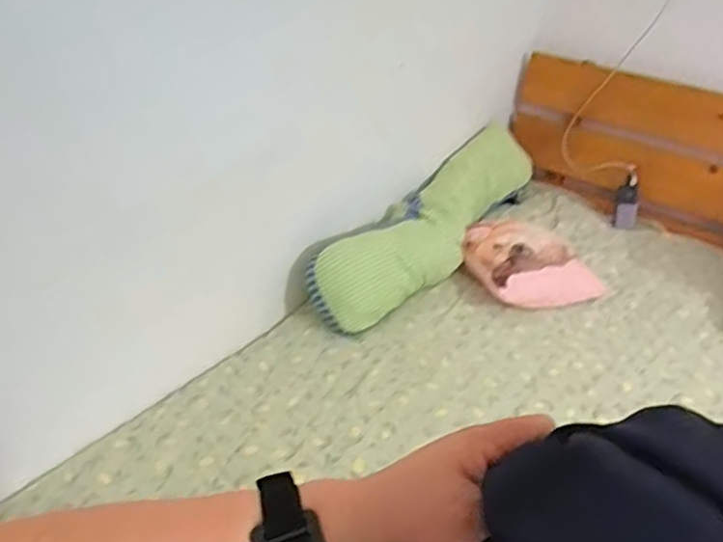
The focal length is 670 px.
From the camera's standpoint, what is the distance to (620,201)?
176.6 cm

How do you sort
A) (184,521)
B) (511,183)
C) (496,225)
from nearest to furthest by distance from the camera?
(184,521)
(496,225)
(511,183)

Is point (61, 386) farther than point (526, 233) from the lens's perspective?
No

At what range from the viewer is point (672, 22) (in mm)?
1583

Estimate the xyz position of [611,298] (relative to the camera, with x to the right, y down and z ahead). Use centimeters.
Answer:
(56.4, 6.2, 150.4)

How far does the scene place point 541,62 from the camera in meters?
1.81

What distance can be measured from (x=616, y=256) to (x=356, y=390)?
82.2cm

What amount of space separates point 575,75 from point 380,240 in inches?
31.66

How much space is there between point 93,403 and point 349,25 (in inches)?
28.94

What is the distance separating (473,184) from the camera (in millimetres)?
1605

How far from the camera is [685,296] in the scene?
4.959ft

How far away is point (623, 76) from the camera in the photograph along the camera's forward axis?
5.652 feet

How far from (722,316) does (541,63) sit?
2.666 feet

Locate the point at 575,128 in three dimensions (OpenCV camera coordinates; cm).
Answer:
(59.8, -39.8, 186.1)

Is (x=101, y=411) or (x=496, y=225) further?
(x=496, y=225)

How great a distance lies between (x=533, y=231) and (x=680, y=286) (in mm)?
374

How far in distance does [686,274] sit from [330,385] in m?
0.94

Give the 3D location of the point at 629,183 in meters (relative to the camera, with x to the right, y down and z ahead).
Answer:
(0.716, -0.233, 1.777)

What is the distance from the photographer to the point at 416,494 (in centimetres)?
35.5

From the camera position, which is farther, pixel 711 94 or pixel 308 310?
pixel 711 94

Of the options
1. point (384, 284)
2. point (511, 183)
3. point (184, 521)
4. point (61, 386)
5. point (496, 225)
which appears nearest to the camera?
point (184, 521)

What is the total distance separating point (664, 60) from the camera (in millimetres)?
1647

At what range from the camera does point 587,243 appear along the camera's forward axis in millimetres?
1707
